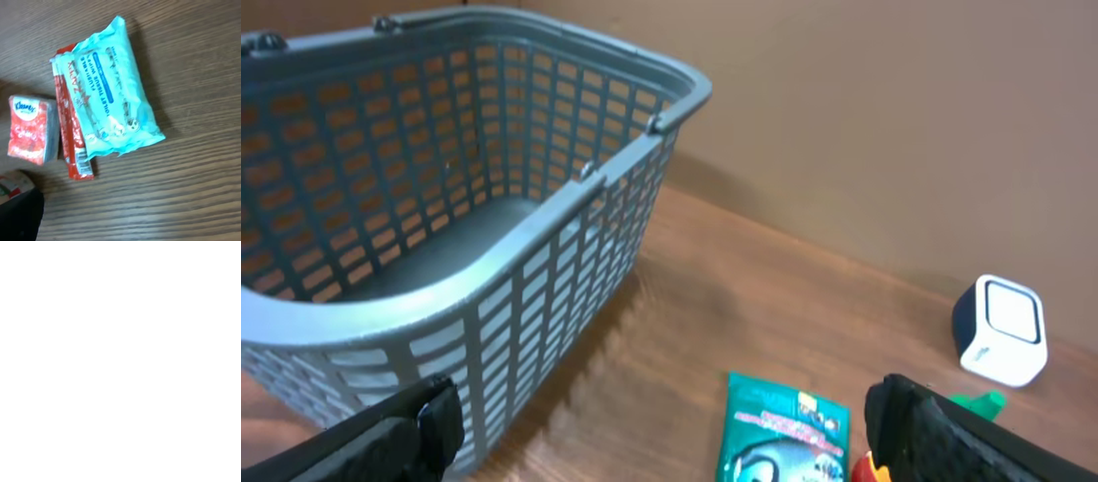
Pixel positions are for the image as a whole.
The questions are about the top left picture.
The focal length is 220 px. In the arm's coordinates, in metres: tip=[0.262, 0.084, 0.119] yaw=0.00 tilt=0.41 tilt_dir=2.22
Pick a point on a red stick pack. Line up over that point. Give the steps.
Red stick pack: at (73, 124)
Going straight down, the gripper lands at: (181, 142)
Error right in the image ≈ -0.116 m
Error up in the image ≈ 0.016 m
Image right, in the arm's axes = (cos(yaw), sin(yaw)) = (cos(0.00), sin(0.00)) = (1.000, 0.000)
Image up, in the arm's axes = (-sin(yaw), cos(yaw)) = (0.000, 1.000)
Move = error right · image right + error up · image up = -0.116 · (1.000, 0.000) + 0.016 · (0.000, 1.000) = (-0.116, 0.016) m
Target = tip + move = (0.262, 0.084) + (-0.116, 0.016) = (0.146, 0.100) m
Distance to move = √((-0.116)² + 0.016²) = 0.117 m
Lined up before moving (within 0.02 m)? 0.117 ≥ 0.02, so no
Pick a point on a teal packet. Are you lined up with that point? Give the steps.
Teal packet: at (113, 94)
Going straight down, the gripper lands at: (181, 142)
Error right in the image ≈ -0.062 m
Error up in the image ≈ 0.047 m
Image right, in the arm's axes = (cos(yaw), sin(yaw)) = (cos(0.00), sin(0.00)) = (1.000, 0.000)
Image up, in the arm's axes = (-sin(yaw), cos(yaw)) = (0.000, 1.000)
Move = error right · image right + error up · image up = -0.062 · (1.000, 0.000) + 0.047 · (0.000, 1.000) = (-0.062, 0.047) m
Target = tip + move = (0.262, 0.084) + (-0.062, 0.047) = (0.200, 0.131) m
Distance to move = √((-0.062)² + 0.047²) = 0.078 m
Lined up (within 0.02 m)? 0.078 ≥ 0.02, so no
